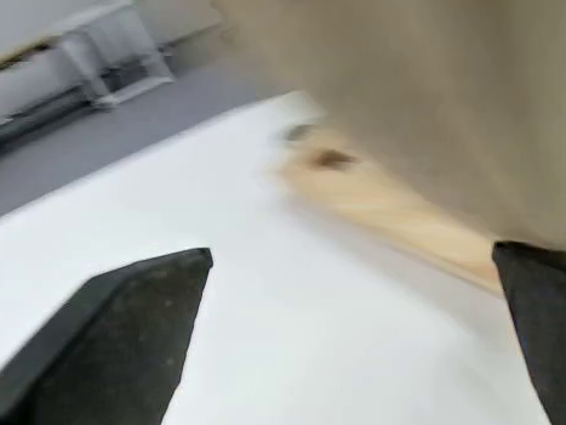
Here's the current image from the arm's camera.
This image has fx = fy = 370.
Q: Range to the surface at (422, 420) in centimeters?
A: 13.4
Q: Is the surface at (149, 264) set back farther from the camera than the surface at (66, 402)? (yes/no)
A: Yes.
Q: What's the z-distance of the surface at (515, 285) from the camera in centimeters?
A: 7.7
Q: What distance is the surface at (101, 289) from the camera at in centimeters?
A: 6.9
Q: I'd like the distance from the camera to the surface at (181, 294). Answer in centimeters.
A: 8.9
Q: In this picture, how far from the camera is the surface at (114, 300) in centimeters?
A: 6.7
